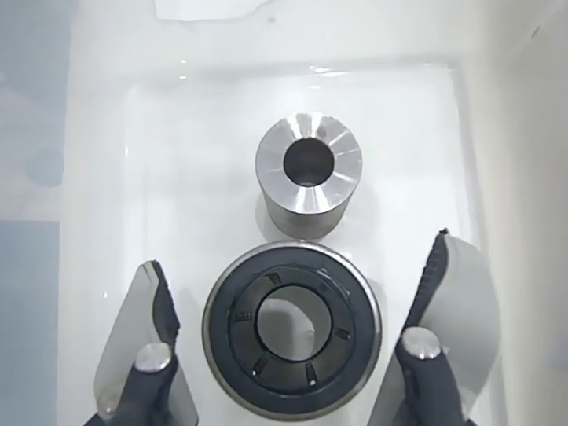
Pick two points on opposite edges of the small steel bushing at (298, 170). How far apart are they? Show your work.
Real span ≈ 3.7 cm
Edge pixels: (257, 150), (350, 196)
Span in pixels = √((350 - 257)² + (196 - 150)²) = 104 px
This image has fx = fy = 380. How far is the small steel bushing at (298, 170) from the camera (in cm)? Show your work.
Depth = focal length · real span / span in pixels = 380 · 3.7 / 104 = 13.5 cm
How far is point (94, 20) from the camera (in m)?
0.154
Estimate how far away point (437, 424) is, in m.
0.071
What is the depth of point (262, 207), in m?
0.183
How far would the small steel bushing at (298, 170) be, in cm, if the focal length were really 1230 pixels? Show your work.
Depth = focal length · real span / span in pixels = 1230 · 3.7 / 104 = 43.8 cm
